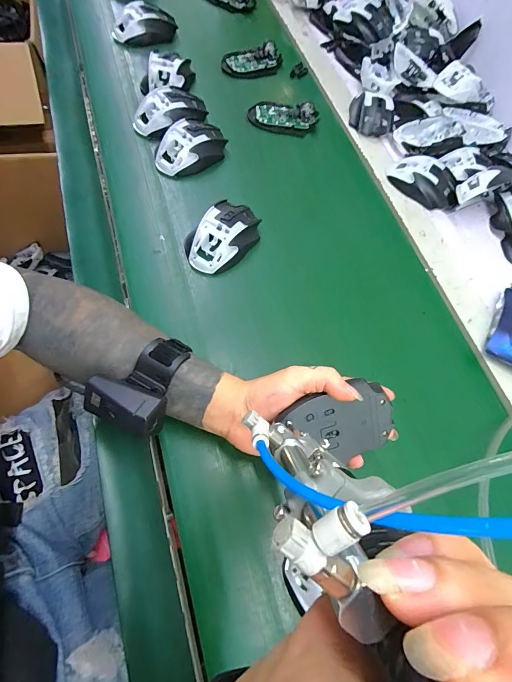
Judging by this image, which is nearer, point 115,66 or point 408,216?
point 408,216

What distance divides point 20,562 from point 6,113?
999 millimetres

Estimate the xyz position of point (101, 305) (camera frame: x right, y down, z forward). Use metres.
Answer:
(-0.145, -0.033, 0.328)

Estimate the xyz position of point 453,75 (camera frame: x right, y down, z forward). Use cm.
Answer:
(33.5, -45.2, 59.7)

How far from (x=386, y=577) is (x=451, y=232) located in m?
0.575

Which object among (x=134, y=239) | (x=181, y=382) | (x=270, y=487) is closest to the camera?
(x=181, y=382)

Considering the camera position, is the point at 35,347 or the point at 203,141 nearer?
the point at 35,347

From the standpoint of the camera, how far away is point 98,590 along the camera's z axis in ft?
1.432

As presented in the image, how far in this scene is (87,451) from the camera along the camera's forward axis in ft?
1.430

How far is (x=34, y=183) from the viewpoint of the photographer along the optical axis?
0.682 meters

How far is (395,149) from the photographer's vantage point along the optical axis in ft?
2.025

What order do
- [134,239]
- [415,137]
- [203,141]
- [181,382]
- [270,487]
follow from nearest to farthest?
[181,382]
[270,487]
[134,239]
[203,141]
[415,137]

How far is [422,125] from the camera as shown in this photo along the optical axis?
0.603 metres

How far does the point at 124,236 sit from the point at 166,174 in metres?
0.124

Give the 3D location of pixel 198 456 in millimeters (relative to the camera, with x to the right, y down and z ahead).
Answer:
(-59, 118, 359)

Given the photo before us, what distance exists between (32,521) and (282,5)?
1.067 m

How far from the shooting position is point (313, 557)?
8.6 cm

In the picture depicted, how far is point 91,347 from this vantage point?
313mm

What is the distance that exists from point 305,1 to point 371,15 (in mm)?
177

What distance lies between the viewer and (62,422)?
443 millimetres

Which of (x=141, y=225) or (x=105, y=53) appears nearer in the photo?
(x=141, y=225)

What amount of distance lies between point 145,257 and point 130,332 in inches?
6.30

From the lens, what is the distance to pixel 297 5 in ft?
2.448
